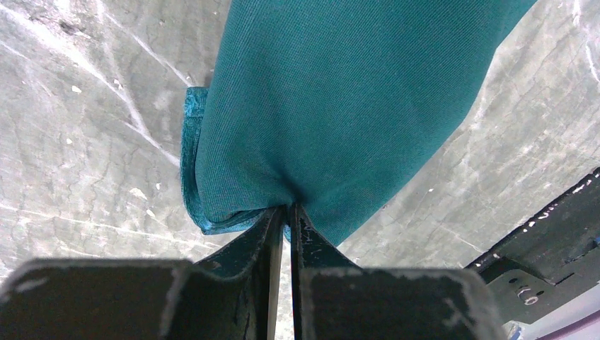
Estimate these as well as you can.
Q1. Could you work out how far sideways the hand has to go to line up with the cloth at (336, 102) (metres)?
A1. 0.019 m to the right or so.

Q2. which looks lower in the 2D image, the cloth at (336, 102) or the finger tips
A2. In the 2D image, the finger tips appear lower than the cloth at (336, 102).

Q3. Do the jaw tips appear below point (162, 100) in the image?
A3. Yes.

